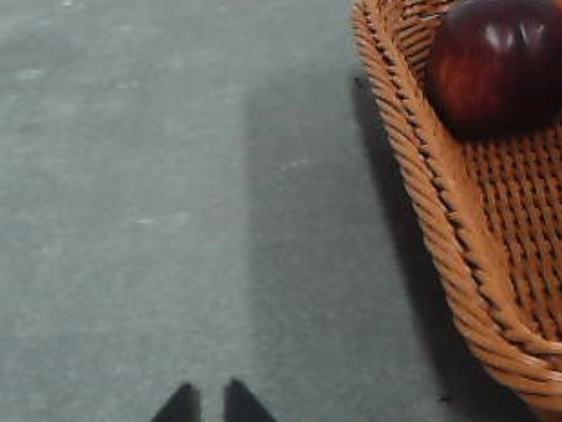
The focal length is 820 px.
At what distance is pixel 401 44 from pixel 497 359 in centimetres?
23.8

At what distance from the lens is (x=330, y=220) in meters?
0.363

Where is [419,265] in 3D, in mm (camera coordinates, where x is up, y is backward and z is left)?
(-22, -332, -55)

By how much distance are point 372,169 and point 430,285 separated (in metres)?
0.090

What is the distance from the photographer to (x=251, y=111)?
18.04 inches

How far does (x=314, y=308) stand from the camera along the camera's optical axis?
0.315 m

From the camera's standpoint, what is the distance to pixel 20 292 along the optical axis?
336 mm

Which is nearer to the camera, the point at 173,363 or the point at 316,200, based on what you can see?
the point at 173,363

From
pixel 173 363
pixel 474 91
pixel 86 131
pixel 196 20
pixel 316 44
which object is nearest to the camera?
pixel 173 363

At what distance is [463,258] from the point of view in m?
0.245

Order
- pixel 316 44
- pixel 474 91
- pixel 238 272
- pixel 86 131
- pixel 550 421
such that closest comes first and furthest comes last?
pixel 550 421 → pixel 238 272 → pixel 474 91 → pixel 86 131 → pixel 316 44

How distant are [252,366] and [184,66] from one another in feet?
0.917

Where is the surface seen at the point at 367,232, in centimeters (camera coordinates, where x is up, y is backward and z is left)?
(-0.9, -35.3, -3.6)

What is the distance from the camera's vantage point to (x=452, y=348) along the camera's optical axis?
11.50 inches

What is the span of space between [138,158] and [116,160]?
1.1 cm

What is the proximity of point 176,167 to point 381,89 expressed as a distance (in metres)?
0.123

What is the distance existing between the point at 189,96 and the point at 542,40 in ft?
0.670

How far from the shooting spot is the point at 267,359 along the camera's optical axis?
0.294 metres

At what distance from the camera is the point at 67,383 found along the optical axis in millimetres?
290

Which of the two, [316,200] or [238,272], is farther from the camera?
[316,200]

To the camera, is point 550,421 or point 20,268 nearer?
point 550,421

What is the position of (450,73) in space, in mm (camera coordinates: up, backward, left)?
(60, -368, -74)

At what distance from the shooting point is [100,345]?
30.6 cm
